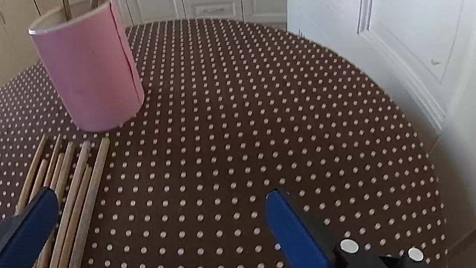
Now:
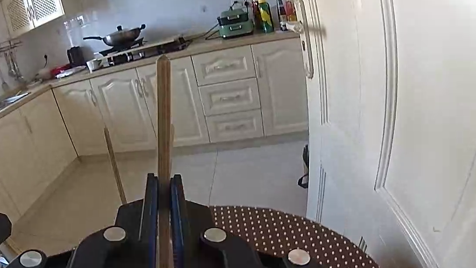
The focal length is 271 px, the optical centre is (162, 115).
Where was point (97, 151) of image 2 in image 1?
hidden
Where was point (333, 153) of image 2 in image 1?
[311, 13]
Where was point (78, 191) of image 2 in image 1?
hidden
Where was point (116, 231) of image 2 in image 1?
on the gripper
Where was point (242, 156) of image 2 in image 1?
hidden
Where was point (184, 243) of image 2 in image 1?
on the gripper
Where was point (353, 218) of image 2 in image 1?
hidden
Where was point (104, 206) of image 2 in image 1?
hidden
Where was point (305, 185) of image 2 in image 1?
hidden
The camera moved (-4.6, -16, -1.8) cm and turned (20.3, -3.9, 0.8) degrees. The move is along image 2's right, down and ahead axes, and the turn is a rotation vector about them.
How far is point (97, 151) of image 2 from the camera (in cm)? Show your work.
Match in image 1: hidden, so can't triangulate
Estimated depth ≈ 228.3 cm
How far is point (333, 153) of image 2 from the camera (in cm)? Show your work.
Match in image 1: (311, 13)
Lens distortion: too large to triangulate
Estimated depth ≈ 63.5 cm
